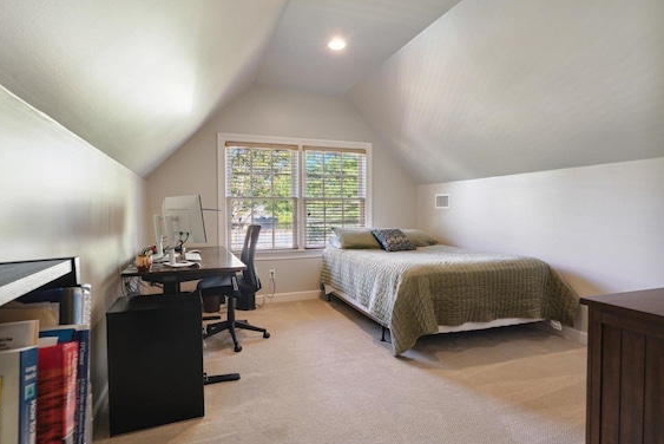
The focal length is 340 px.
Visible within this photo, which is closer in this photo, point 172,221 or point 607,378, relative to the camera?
point 607,378

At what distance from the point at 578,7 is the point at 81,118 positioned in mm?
2665

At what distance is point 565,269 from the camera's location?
3.18 meters

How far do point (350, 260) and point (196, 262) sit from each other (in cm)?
172

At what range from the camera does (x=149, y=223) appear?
3.91 m

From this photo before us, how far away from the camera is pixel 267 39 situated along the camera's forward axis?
275 cm

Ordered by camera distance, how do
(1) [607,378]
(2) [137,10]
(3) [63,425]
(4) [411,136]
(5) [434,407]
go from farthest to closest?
(4) [411,136] → (5) [434,407] → (1) [607,378] → (2) [137,10] → (3) [63,425]

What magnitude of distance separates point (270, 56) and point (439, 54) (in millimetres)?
1562

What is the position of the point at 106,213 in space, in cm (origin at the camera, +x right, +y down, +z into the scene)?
(-140, -6, 206)

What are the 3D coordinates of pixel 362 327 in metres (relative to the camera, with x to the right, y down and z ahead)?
(0.30, 1.03, 3.43)

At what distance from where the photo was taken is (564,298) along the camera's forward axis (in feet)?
10.3

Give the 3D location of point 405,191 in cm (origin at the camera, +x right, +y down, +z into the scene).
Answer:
(105, -44, 501)

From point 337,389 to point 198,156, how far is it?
9.63 feet

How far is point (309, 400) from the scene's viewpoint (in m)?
2.11

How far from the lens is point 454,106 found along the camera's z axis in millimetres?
3320

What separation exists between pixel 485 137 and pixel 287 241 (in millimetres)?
2532

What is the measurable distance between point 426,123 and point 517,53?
1.36m

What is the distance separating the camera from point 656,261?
8.39 feet

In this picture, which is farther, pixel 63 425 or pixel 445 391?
pixel 445 391

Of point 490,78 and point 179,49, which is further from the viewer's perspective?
point 490,78

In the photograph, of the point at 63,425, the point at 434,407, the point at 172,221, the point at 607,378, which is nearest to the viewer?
the point at 63,425

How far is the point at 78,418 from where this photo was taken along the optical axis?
22.2 inches

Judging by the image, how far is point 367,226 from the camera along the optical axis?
476 cm
